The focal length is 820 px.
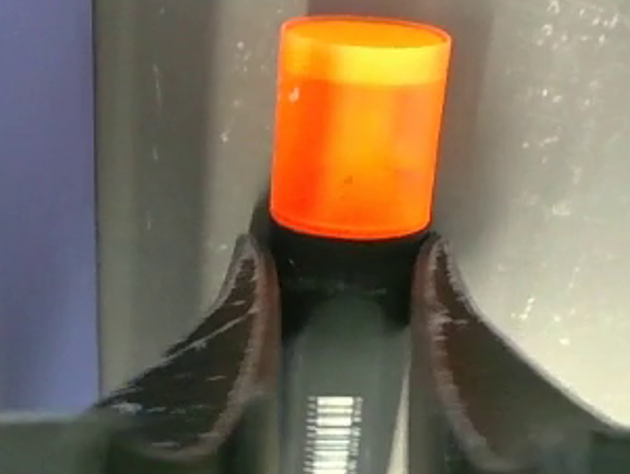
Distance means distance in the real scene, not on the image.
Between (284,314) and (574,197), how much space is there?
0.063 meters

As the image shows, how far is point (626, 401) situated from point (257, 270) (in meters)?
0.087

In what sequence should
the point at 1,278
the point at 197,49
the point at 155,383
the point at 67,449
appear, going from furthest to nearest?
the point at 197,49 > the point at 1,278 > the point at 155,383 > the point at 67,449

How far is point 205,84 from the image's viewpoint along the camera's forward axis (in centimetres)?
13.9

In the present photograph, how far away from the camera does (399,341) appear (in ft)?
0.318

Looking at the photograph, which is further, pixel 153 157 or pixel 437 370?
pixel 153 157

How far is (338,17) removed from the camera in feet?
0.426

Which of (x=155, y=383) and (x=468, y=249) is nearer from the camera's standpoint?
(x=155, y=383)

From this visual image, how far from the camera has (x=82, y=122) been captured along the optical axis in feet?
0.444

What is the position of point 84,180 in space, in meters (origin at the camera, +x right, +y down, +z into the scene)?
(-0.039, -0.010, 0.141)

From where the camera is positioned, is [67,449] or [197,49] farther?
[197,49]

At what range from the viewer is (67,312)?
0.464ft

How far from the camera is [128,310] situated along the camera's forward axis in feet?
0.538

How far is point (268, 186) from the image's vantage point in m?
0.148

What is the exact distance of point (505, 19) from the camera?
0.417ft

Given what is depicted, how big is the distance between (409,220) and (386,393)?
0.032m

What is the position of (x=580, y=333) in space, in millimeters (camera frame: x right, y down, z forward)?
(51, 18, 157)

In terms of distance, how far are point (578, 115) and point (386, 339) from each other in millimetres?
49

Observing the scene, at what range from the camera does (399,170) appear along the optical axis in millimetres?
123

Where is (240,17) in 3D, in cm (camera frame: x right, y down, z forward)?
(-1.2, -3.6, 13.2)

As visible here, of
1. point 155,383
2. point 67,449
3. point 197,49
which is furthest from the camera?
point 197,49

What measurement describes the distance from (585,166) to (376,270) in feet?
0.138

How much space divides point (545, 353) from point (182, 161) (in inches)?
3.09
